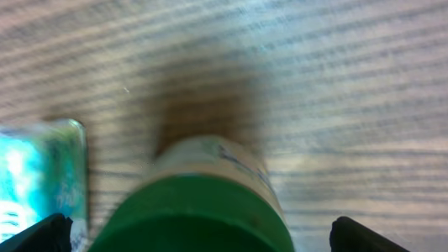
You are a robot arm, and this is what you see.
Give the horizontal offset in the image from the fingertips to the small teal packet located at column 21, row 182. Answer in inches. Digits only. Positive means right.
-2.9

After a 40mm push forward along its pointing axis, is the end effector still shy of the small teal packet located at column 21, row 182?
No

